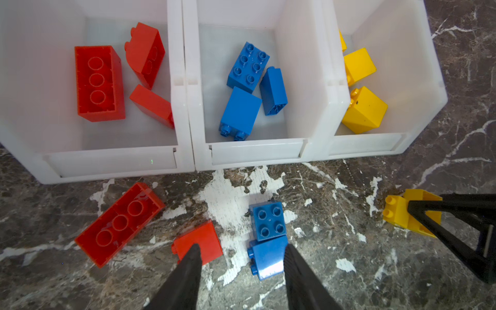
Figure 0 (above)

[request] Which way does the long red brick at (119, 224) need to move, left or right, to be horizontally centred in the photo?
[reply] Right.
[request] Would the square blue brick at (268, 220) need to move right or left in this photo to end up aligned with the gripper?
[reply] Left.
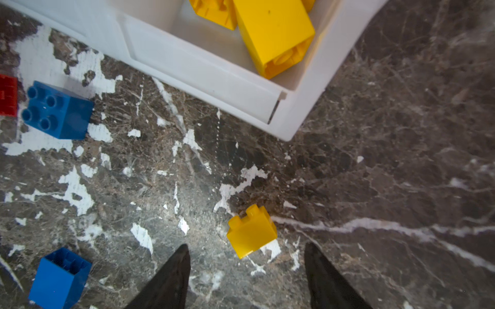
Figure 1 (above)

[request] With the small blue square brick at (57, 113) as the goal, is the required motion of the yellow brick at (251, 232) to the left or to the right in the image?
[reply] Left.
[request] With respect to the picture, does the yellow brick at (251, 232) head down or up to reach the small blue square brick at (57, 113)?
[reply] Up.
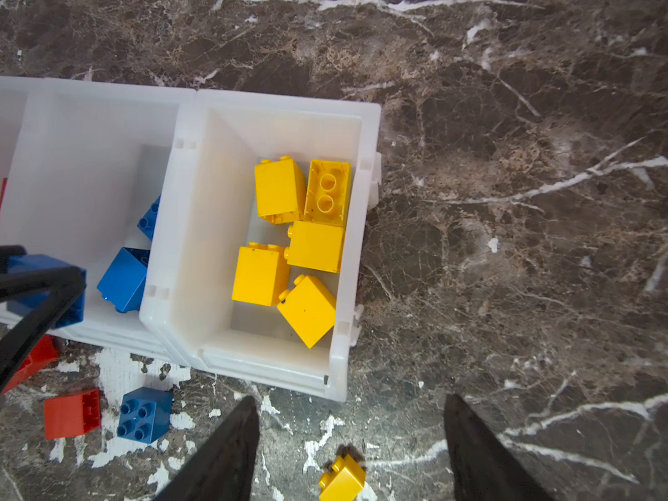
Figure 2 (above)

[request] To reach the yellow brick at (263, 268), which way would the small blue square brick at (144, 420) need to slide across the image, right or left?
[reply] Right.
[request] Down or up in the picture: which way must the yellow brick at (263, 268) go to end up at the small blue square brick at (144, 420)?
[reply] Down.
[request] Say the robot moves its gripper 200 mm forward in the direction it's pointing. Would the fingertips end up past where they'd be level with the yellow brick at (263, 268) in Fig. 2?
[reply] Yes.
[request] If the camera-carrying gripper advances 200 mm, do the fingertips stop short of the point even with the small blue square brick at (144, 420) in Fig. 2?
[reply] No.
